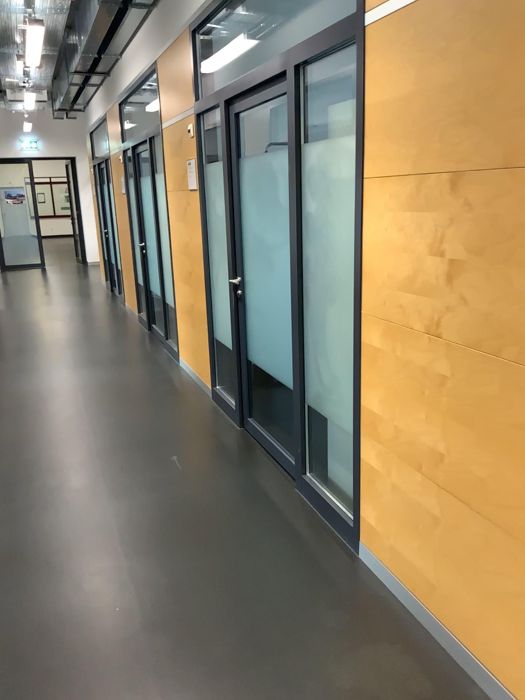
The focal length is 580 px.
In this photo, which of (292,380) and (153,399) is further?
(153,399)

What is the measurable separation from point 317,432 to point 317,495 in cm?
32

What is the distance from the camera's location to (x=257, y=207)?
4527mm

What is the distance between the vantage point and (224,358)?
3893mm

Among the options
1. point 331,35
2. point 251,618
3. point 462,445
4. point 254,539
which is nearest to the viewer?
point 462,445

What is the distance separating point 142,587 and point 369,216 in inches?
67.2

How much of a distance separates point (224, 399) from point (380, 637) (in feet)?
7.10

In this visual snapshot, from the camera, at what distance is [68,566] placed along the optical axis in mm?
2486

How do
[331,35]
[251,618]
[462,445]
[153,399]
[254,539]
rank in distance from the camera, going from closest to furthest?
1. [462,445]
2. [251,618]
3. [331,35]
4. [254,539]
5. [153,399]

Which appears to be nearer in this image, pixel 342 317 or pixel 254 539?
pixel 342 317

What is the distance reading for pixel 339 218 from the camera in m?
2.80

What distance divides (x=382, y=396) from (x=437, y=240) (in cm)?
67

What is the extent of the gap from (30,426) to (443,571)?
3.02 metres

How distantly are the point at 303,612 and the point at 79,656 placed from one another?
81 centimetres

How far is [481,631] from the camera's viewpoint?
5.85 ft

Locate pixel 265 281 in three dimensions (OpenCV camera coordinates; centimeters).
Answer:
(3, -46, 441)

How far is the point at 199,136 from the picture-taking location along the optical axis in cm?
407

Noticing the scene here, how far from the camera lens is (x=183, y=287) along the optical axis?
15.6ft

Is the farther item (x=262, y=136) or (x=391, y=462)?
(x=262, y=136)

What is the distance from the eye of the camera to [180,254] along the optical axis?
467 cm

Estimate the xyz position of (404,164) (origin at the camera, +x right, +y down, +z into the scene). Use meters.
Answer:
(0.47, -0.58, 1.89)

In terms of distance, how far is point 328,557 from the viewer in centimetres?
248

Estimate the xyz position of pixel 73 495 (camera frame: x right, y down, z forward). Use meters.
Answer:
(-0.99, 0.81, 3.07)
